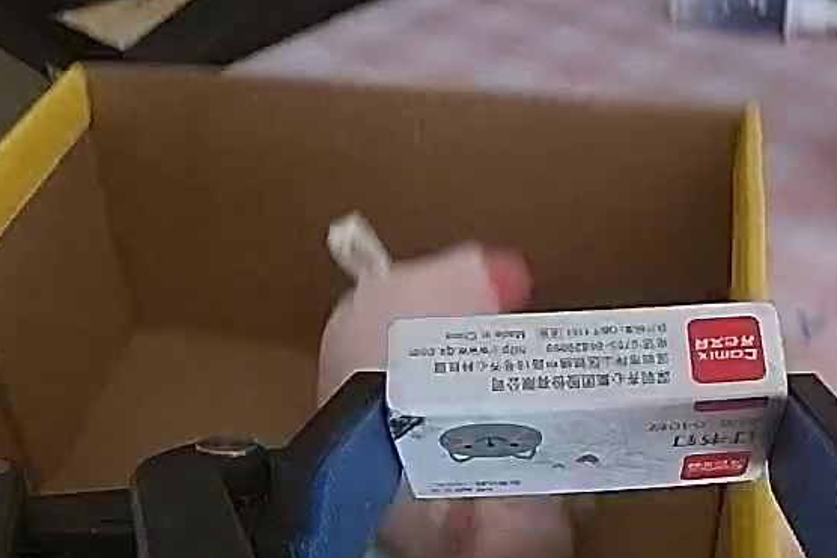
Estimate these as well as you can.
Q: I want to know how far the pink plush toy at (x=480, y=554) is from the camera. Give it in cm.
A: approx. 28.8 cm
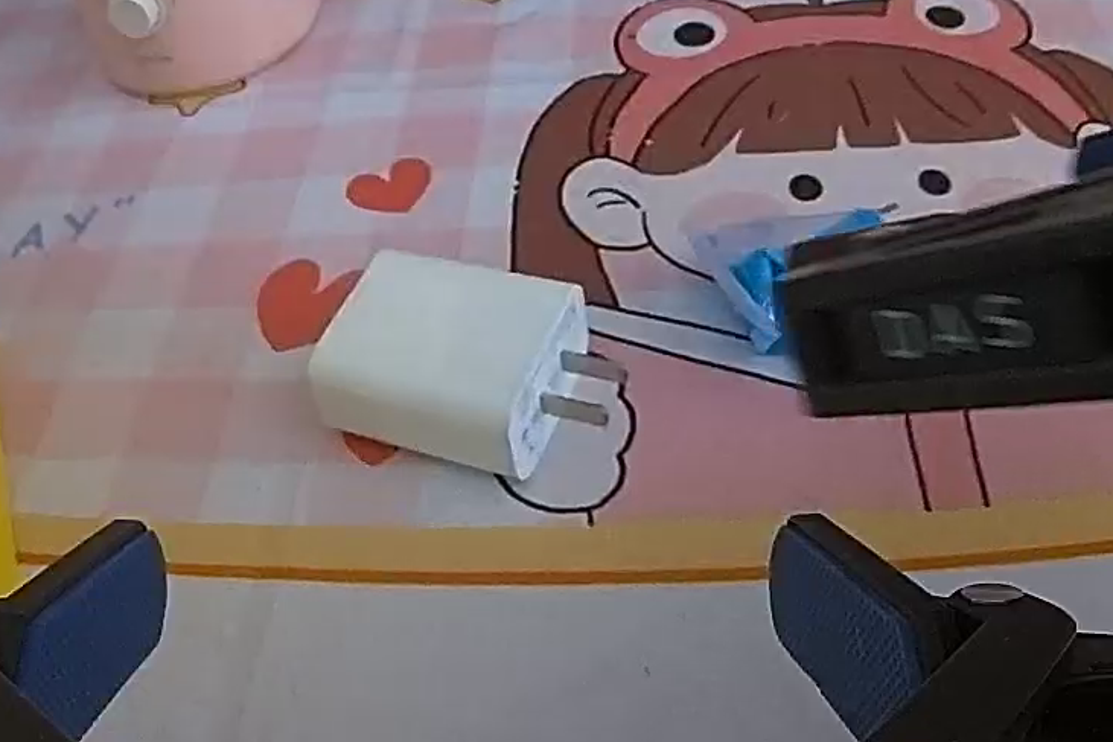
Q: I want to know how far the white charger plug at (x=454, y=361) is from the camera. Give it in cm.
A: approx. 23.9 cm
